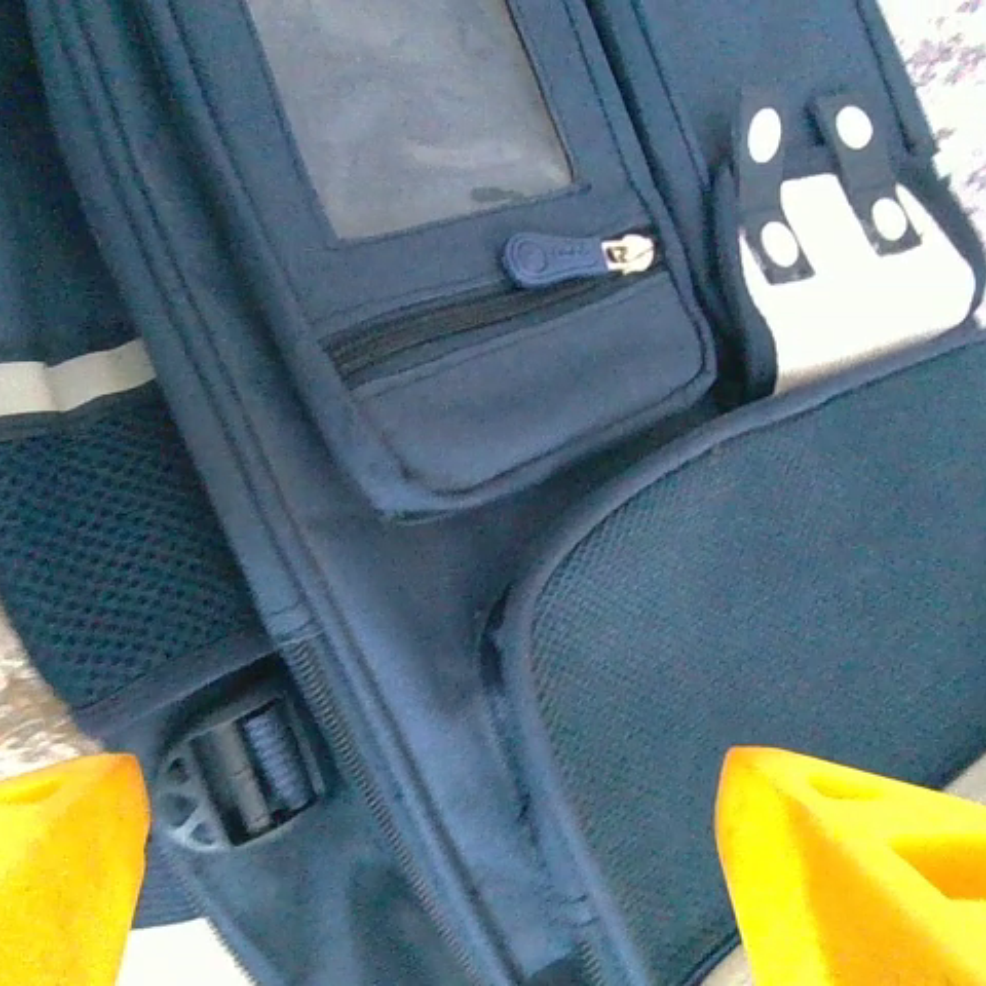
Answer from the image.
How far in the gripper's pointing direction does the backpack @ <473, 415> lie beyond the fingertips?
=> 0.100m
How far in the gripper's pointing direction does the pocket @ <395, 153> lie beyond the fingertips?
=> 0.140m
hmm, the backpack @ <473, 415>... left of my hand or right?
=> right
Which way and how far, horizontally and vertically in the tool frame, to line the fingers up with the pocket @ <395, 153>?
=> left: 0.006m; up: 0.060m
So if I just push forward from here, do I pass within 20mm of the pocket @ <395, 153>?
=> no
